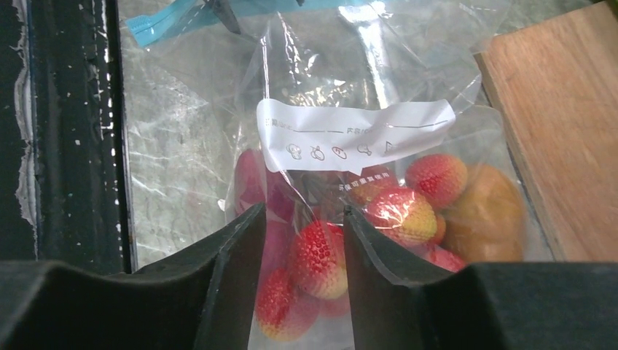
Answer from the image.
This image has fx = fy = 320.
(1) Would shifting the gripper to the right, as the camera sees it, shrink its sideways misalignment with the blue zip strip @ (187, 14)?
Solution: no
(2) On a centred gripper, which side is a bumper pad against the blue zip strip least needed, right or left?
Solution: right
